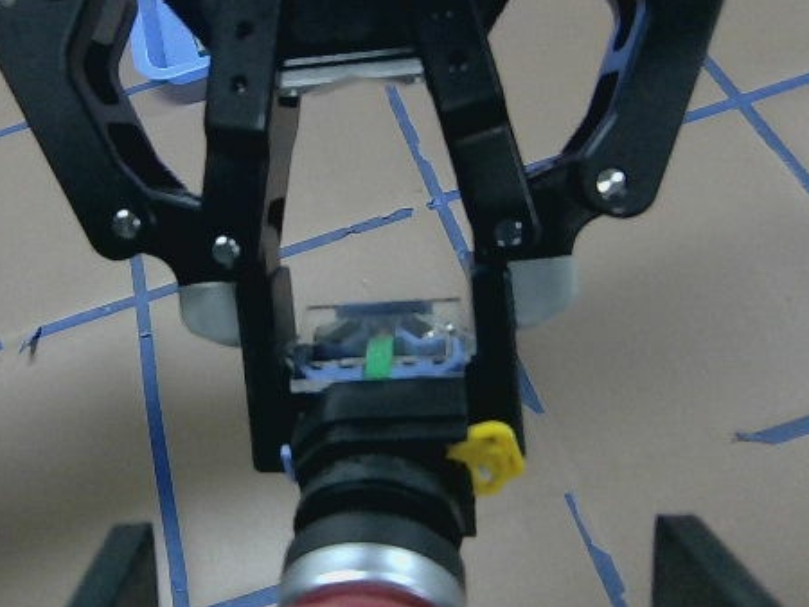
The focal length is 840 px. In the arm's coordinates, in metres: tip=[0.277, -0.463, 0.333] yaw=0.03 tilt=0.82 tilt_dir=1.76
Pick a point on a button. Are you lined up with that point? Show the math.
Button: pixel (380, 528)
Going straight down, the gripper lands at: (399, 541)
Error right in the image ≈ 0.000 m
Error up in the image ≈ -0.006 m
Image right, in the arm's axes = (cos(yaw), sin(yaw)) = (cos(0.03), sin(0.03)) = (1.000, 0.030)
Image up, in the arm's axes = (-sin(yaw), cos(yaw)) = (-0.030, 1.000)
Move = error right · image right + error up · image up = 0.000 · (1.000, 0.030) + (-0.006) · (-0.030, 1.000) = (0.000, -0.006) m
New position = tip + move = (0.277, -0.463) + (0.000, -0.006) = (0.277, -0.469) m
Length of the move = √(0.000² + (-0.006)²) = 0.006 m
Lined up (within 0.02 m)? 0.006 < 0.02, so yes
